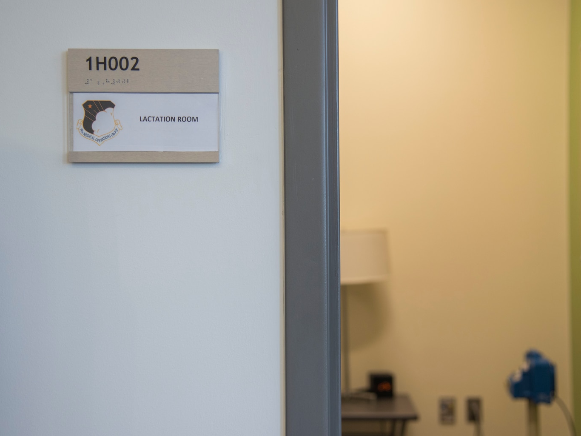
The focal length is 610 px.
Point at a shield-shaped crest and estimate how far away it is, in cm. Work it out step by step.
Pixel: (98, 121)
Opposite edges: (95, 100), (101, 143)
Size in pixels = sqrt((101 - 95)^2 + (143 - 100)^2) = 43 px
Physical size ≈ 5.6 cm
Depth = focal length * physical size / size in pixels = 610 * 5.6 / 43 = 79.4 cm
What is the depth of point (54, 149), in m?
0.778
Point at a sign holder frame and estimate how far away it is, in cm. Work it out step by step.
Pixel: (143, 81)
Opposite edges: (68, 98), (218, 88)
Size in pixels = sqrt((218 - 68)^2 + (98 - 88)^2) = 150 px
Physical size ≈ 19.1 cm
Depth = focal length * physical size / size in pixels = 610 * 19.1 / 150 = 77.7 cm
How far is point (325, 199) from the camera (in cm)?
76.6
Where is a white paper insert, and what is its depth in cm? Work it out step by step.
Pixel: (145, 122)
Opposite edges: (72, 121), (218, 122)
Size in pixels = sqrt((218 - 72)^2 + (122 - 121)^2) = 146 px
Physical size ≈ 18.5 cm
Depth = focal length * physical size / size in pixels = 610 * 18.5 / 146 = 77.3 cm
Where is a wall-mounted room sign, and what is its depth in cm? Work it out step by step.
Pixel: (143, 104)
Opposite edges: (70, 104), (217, 106)
Size in pixels = sqrt((217 - 70)^2 + (106 - 104)^2) = 147 px
Physical size ≈ 18.7 cm
Depth = focal length * physical size / size in pixels = 610 * 18.7 / 147 = 77.6 cm
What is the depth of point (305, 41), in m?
0.767
